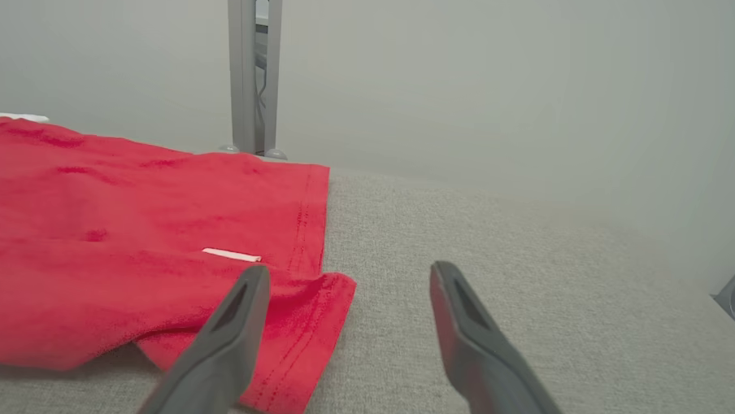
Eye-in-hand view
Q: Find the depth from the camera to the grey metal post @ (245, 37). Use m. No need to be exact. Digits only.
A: 0.58
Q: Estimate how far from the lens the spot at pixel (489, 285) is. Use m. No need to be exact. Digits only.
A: 0.25
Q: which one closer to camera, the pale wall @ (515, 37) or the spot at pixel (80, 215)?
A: spot at pixel (80, 215)
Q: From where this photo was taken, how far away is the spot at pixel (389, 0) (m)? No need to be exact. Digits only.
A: 0.56
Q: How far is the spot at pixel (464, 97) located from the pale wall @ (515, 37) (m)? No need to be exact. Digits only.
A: 0.10
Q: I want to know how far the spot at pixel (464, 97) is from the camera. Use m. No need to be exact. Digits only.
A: 0.62
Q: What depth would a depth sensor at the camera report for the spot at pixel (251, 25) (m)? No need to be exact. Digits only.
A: 0.57
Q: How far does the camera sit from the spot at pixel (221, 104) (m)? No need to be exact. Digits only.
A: 0.61
